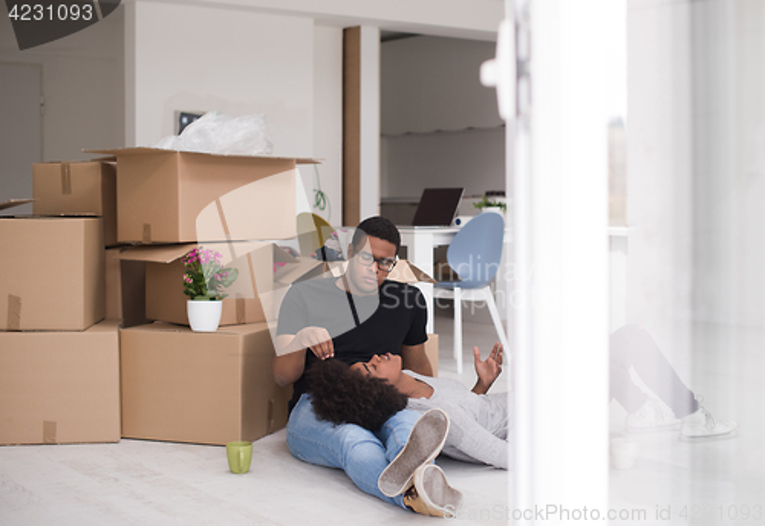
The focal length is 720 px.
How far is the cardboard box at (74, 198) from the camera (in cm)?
251.8
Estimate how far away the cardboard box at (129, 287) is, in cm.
257.4
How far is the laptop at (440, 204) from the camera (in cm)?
409.4
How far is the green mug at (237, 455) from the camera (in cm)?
197.6
